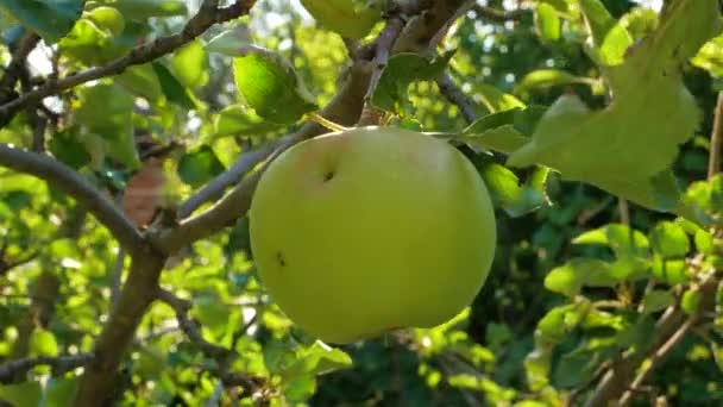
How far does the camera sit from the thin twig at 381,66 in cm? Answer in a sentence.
It's 54.1 centimetres away.
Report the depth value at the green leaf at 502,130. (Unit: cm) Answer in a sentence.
I'd estimate 51.5 centimetres.
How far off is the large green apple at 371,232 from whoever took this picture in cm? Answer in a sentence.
The camera is 48.7 centimetres from the large green apple at 371,232.
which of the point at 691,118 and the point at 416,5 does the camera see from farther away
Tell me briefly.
Probably the point at 416,5.
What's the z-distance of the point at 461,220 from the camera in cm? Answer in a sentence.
It's 50.2 centimetres away.
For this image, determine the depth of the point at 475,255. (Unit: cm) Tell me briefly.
Approximately 51.1 centimetres.
